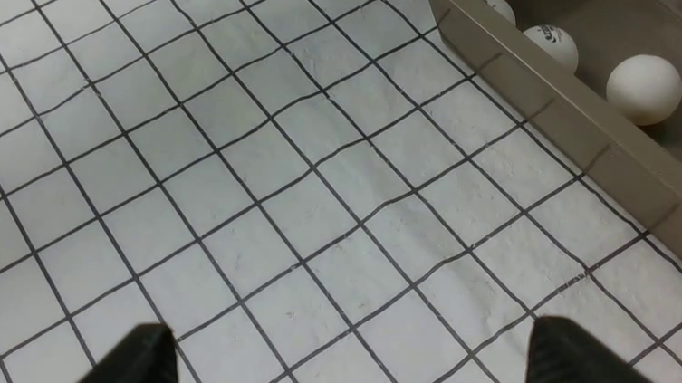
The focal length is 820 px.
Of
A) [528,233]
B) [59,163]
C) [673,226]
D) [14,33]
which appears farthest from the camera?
[14,33]

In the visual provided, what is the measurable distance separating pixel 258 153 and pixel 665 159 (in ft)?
0.762

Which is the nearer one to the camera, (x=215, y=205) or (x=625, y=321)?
(x=625, y=321)

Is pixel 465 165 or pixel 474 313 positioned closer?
pixel 474 313

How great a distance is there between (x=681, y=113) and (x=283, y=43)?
25.3cm

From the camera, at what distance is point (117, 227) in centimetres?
47.1

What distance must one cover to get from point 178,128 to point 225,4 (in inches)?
4.42

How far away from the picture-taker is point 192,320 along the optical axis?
1.427 feet

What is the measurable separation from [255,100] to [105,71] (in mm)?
107

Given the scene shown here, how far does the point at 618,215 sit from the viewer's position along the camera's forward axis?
1.498 ft

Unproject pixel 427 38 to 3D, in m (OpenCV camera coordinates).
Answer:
(0.058, -0.102, 0.543)

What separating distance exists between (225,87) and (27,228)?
0.149m

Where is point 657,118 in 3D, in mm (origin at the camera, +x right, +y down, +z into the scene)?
(182, -42, 476)

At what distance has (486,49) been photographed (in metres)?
0.480

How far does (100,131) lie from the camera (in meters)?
0.512

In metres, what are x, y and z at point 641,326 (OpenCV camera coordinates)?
(0.151, 0.068, 0.419)

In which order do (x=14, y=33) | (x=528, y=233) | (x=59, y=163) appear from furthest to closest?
(x=14, y=33) > (x=59, y=163) > (x=528, y=233)

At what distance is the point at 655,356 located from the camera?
41.0cm

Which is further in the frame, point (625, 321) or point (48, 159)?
point (48, 159)

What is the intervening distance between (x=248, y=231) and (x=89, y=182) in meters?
0.106

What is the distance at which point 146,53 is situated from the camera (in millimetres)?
548

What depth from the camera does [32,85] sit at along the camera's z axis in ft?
1.762

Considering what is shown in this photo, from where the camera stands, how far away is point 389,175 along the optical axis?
0.481 meters
